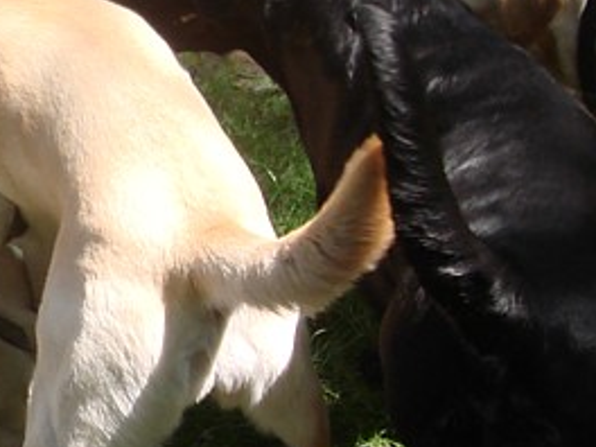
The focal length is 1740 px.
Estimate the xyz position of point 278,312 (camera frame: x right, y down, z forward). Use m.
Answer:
(-0.03, 0.15, 2.93)

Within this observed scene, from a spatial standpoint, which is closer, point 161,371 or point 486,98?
point 161,371

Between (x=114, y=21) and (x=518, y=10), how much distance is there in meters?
0.99

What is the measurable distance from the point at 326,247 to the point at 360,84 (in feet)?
3.68

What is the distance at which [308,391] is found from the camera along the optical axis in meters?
3.14

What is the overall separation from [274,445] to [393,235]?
1.16m

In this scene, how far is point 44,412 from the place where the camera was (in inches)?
117

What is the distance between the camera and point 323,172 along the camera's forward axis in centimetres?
381

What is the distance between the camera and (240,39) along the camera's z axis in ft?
13.5

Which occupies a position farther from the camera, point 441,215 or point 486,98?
point 486,98

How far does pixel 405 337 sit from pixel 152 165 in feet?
1.78

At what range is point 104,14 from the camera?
362 cm

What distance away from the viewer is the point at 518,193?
3207mm

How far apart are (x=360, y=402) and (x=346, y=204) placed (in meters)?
1.33

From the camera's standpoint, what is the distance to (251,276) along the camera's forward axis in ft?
9.19

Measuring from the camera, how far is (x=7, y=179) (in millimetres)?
3429

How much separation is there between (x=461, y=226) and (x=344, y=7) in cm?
118

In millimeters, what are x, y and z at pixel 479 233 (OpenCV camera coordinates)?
(324, 18, 3111)

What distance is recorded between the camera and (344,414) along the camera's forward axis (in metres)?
3.89

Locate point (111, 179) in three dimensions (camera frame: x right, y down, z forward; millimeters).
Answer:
(-330, -78, 3070)
